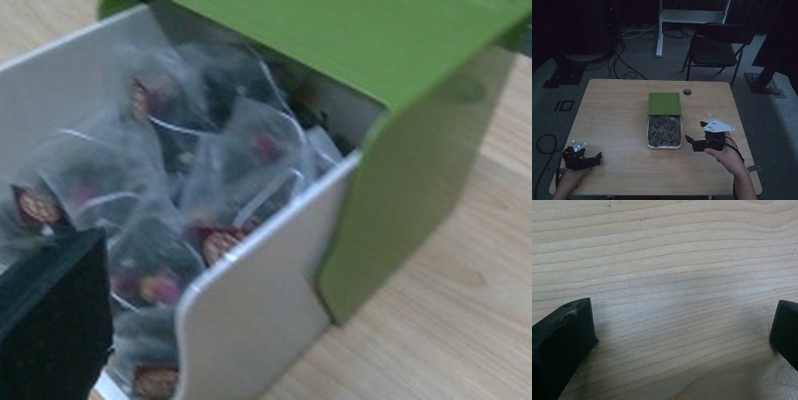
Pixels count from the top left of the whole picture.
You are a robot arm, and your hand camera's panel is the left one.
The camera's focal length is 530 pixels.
Query: what depth is the green lid at (341, 15) at
Result: About 227mm
Query: Camera-to-point (9, 259) range?
Result: About 200mm
Query: How far is point (438, 70) from me, looking through this camera?
Result: About 190mm
Query: Who is nearer to the camera, point (369, 368) or point (266, 340)?
Result: Point (266, 340)
Query: How far off is point (229, 327) from whoever took this picture?
Result: About 166mm
